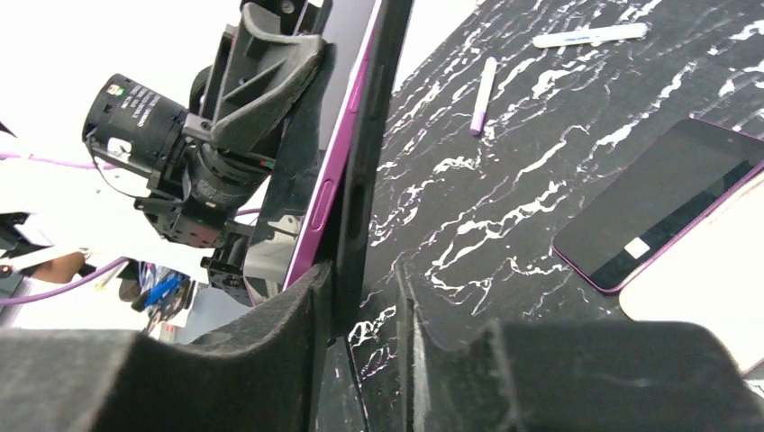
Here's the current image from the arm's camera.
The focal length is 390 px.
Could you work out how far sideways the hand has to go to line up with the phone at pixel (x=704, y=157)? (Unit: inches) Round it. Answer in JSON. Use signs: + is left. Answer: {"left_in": -10}
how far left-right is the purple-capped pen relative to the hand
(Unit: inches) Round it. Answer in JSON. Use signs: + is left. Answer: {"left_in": -6}
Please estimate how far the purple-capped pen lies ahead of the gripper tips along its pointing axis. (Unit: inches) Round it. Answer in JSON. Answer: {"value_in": 16}
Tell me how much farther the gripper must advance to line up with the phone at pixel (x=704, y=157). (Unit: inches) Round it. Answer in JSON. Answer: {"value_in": 5}
